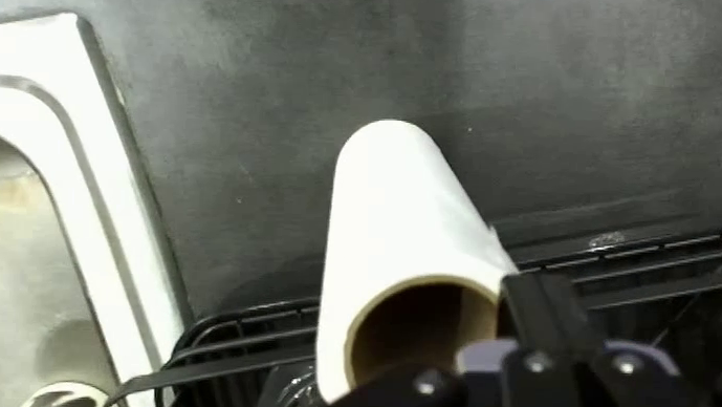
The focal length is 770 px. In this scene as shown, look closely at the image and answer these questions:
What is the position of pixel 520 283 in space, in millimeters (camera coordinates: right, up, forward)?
(33, -17, 158)

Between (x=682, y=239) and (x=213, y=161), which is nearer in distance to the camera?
(x=682, y=239)

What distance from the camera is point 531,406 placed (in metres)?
0.110

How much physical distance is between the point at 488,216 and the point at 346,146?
0.079 m

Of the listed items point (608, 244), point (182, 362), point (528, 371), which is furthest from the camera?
point (608, 244)

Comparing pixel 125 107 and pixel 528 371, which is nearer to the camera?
pixel 528 371

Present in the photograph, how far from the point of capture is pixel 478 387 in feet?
0.413

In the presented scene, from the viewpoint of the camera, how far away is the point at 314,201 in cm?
37.6

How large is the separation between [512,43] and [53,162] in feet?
0.722

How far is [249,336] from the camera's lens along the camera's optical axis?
30.9 centimetres

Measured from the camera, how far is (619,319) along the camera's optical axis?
359mm

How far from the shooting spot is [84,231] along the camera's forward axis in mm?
377

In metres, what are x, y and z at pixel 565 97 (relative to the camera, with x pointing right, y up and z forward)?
(0.097, 0.050, 0.362)

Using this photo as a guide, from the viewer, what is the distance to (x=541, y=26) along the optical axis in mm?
354

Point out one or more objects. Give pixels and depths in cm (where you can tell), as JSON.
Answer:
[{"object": "counter", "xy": [674, 78], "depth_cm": 35.9}, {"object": "sink", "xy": [92, 173], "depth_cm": 37.0}, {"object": "paper towel roll", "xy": [397, 226]}]

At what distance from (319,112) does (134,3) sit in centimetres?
9.3

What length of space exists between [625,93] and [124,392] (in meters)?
0.256

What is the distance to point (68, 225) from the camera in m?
0.377
